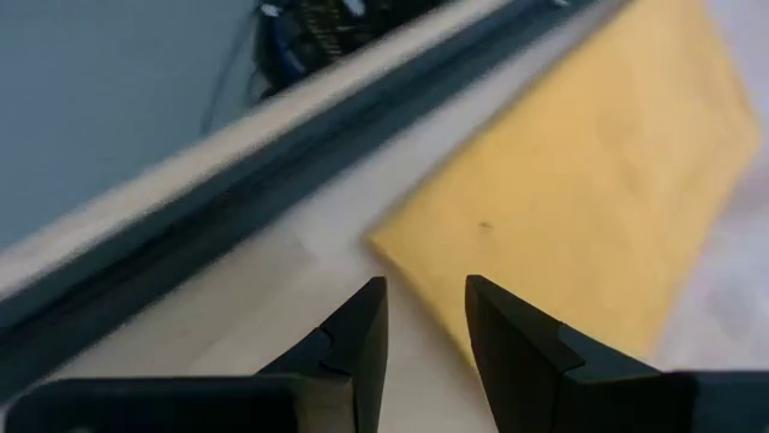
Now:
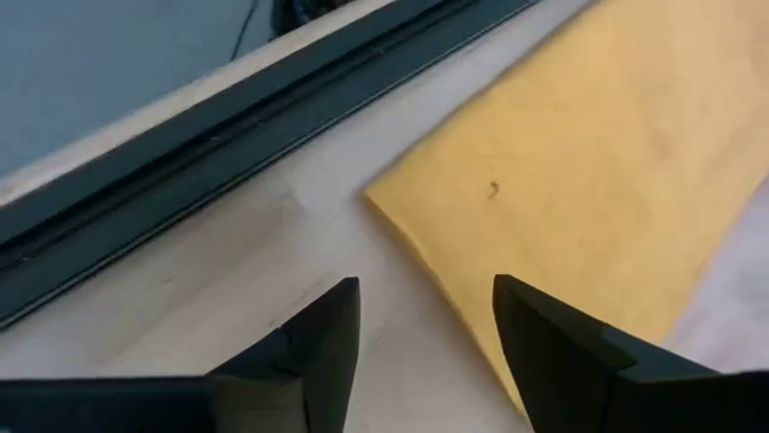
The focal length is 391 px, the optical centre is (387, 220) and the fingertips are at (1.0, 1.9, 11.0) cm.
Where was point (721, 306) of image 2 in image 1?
[696, 320]
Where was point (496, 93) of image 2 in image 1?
[483, 140]
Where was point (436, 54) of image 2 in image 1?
[428, 108]
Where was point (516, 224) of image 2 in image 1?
[505, 258]
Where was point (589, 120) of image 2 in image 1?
[566, 162]
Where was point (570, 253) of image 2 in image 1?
[556, 280]
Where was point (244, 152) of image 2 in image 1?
[254, 209]
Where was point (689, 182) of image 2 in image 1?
[658, 210]
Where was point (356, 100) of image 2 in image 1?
[354, 154]
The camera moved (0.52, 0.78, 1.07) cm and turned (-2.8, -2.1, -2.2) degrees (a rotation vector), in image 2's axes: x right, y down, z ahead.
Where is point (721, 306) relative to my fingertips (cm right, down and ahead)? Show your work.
In image 1: (696, 320)
Lens distortion: small, but the parallax is too slight for a reliable depth
Depth ≈ 18.1 cm
Right of the camera ≈ 15.7 cm
Down from the camera ≈ 4.0 cm
From the fingertips = (right, down, depth) - fingertips = (15.7, 4.0, 18.1) - (1.0, 1.9, 11.0) = (14.7, 2.1, 7.1) cm
Between the fingers? no
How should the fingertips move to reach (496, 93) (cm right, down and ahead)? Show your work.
In image 1: (483, 140)
Lens distortion: small
With the camera's turn undone = (483, 140) rotated by (2.8, 2.1, 2.2) degrees = (503, 123)
Parallax in y = 123 - 93 = 30 px
Pixels from centre = 123 - 220 = -97 px
Depth = (focal length * move down - pixels from centre * move ahead) / parallax = (391 * 0.78 - (-97) * 1.07) / 30 = (304.98 - (-103.79)) / 30 = 408.77 / 30 = 13.6 cm
Right of the camera = (x - centre x) * depth / focal length = (496 - 387) * 13.6 / 391 = 3.8 cm
Down from the camera = (y - centre y) * depth / focal length = (93 - 220) * 13.6 / 391 = -4.4 cm
From the fingertips = (right, down, depth) - fingertips = (3.8, -4.4, 13.6) - (1.0, 1.9, 11.0) = (2.8, -6.3, 2.6) cm
Between the fingers? no
